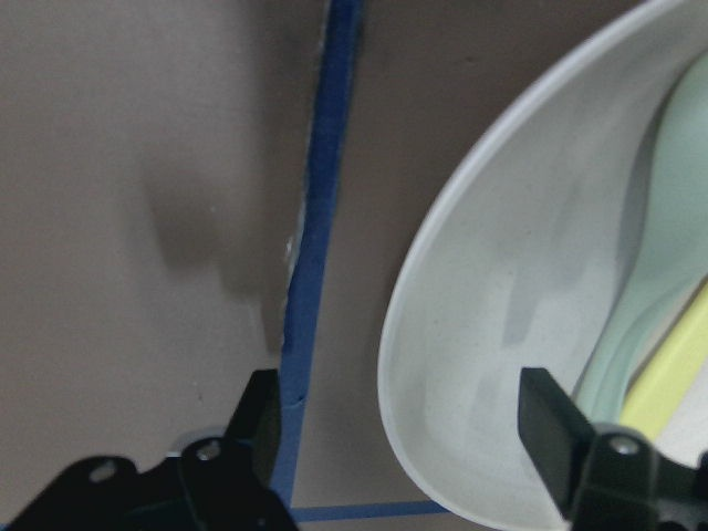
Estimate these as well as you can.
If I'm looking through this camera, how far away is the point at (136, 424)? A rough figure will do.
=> about 0.17m
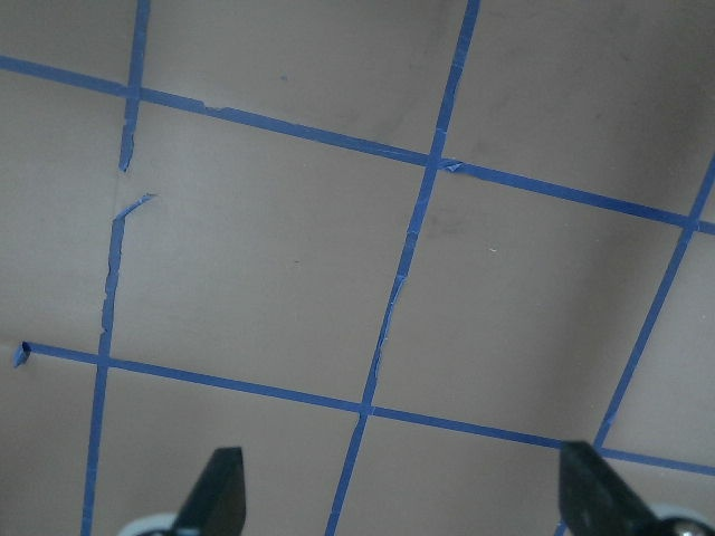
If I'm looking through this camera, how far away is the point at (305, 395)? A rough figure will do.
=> about 0.49m
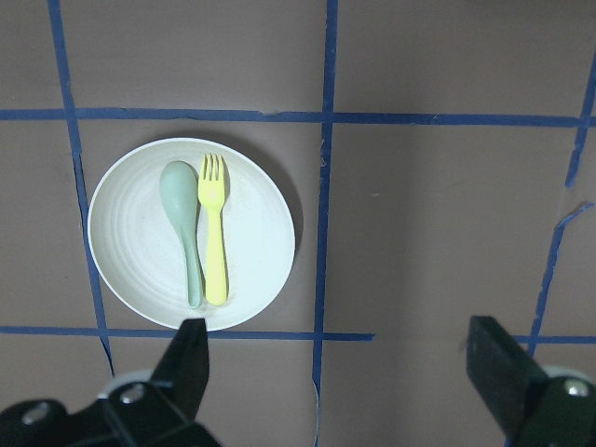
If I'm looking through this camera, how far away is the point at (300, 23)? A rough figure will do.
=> about 0.38m
